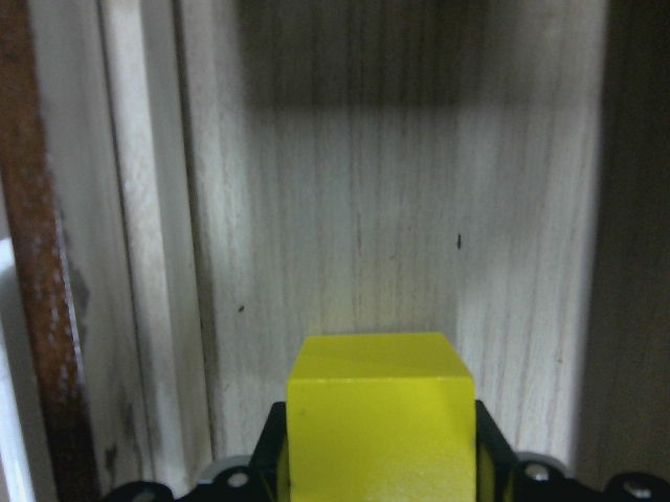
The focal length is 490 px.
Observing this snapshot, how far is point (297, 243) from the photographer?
16.5 centimetres

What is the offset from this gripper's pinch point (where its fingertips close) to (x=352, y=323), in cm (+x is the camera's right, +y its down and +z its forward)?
(-0.7, -3.2, 1.4)

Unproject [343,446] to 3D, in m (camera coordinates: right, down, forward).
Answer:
(0.002, 0.052, 0.131)

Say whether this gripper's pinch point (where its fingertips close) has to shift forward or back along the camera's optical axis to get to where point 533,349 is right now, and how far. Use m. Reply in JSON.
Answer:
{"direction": "forward", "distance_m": 0.026}

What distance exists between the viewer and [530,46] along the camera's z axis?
160 millimetres

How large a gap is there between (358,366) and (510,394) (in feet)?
0.268

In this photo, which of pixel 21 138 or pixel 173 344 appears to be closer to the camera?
pixel 21 138

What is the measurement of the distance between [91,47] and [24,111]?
2.7 centimetres

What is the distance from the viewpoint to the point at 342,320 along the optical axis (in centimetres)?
17.4

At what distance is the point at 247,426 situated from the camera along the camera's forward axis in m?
0.178

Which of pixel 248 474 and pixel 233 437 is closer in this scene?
pixel 248 474

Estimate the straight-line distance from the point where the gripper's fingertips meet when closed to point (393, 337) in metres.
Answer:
0.030

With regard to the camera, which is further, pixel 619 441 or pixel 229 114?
pixel 619 441

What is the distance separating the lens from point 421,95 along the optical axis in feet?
0.523

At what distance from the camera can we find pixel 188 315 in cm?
14.6

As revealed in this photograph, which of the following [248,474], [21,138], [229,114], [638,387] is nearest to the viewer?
[21,138]

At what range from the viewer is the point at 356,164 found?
162 millimetres

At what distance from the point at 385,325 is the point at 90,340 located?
0.104 m

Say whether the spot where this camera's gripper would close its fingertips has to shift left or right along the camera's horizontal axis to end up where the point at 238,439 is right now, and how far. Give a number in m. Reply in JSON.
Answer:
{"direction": "left", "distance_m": 0.049}

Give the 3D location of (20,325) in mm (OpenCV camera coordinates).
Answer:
(-88, 20, 135)

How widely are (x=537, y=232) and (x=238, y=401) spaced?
0.124m

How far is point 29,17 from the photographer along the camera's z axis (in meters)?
0.080

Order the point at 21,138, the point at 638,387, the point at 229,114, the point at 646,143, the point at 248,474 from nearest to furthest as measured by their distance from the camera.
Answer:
1. the point at 21,138
2. the point at 248,474
3. the point at 229,114
4. the point at 646,143
5. the point at 638,387

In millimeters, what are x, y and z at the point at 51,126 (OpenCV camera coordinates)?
(-51, -23, 86)

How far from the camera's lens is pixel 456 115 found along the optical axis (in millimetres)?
162

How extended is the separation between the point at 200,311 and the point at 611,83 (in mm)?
161

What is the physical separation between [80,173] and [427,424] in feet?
0.339
